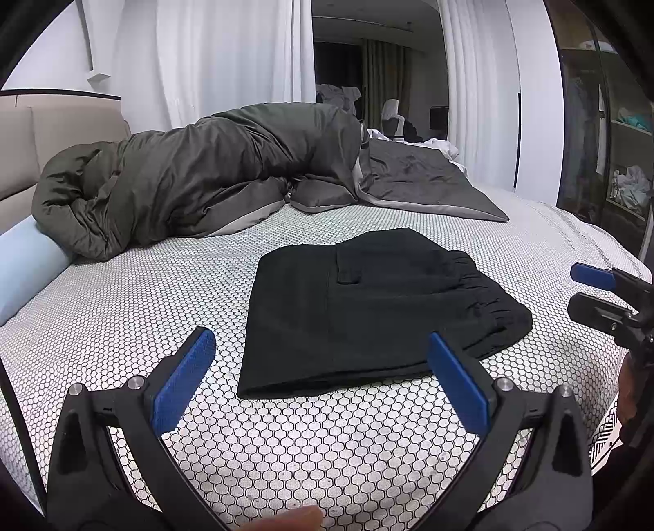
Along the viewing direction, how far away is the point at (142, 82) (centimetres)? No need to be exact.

103 cm or so.

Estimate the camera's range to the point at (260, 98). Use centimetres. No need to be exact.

About 157 cm from the camera.

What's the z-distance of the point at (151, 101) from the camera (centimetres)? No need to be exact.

Maybe 118 cm.

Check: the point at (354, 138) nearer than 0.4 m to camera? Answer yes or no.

no

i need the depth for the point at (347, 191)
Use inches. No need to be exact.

Close to 31 in.

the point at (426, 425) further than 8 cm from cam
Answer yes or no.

yes

